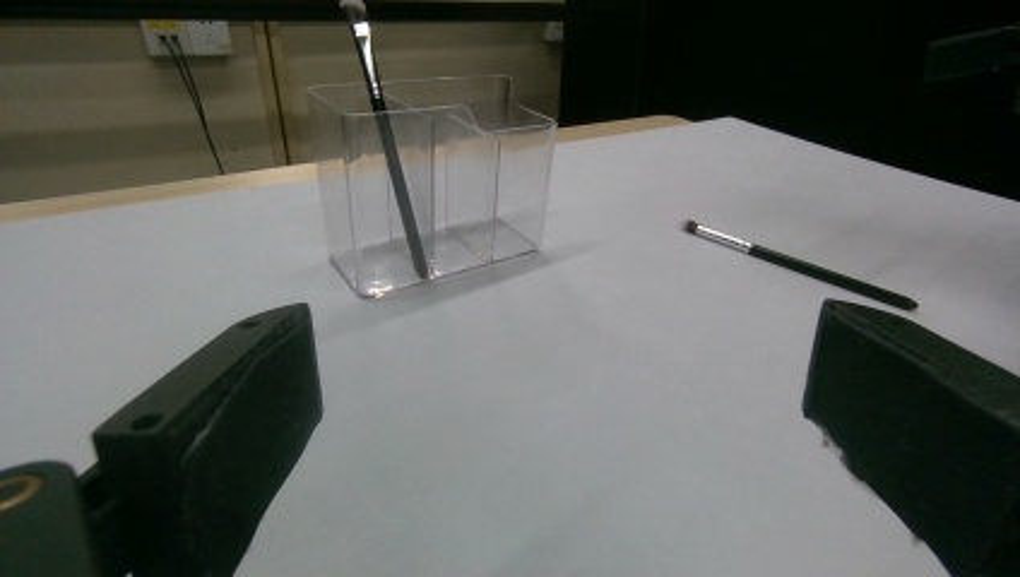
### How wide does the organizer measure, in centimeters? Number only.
13.2

